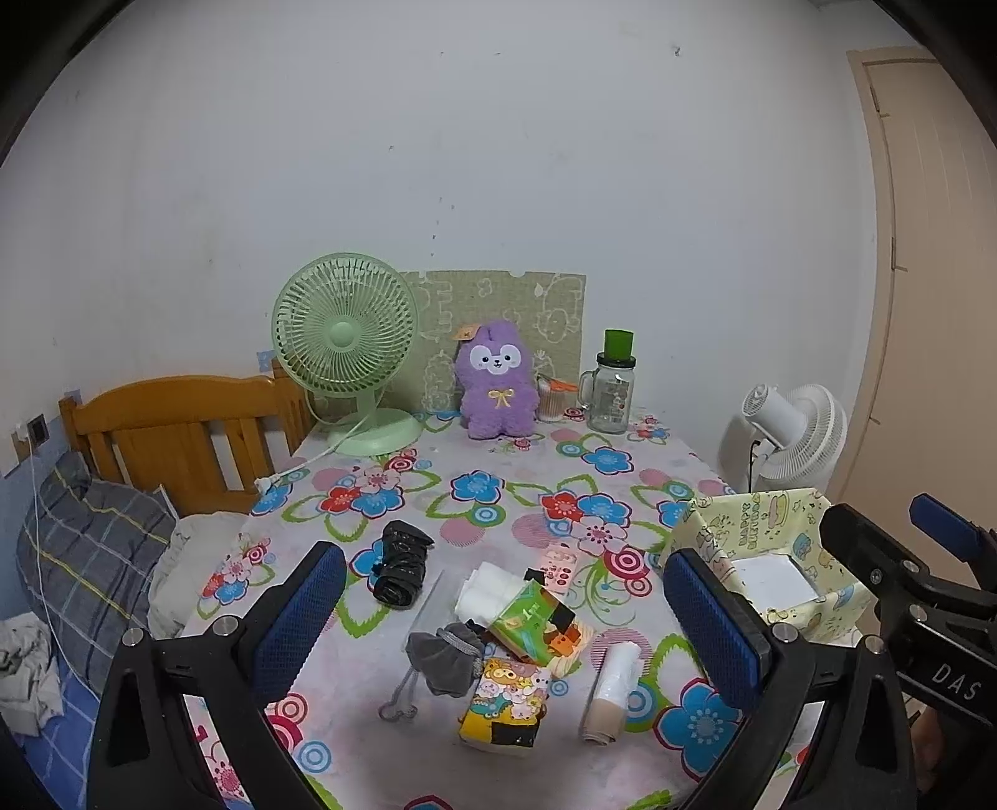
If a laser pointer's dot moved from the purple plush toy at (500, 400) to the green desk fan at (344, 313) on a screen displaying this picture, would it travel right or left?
left

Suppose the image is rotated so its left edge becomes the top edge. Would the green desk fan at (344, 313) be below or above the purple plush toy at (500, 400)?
above

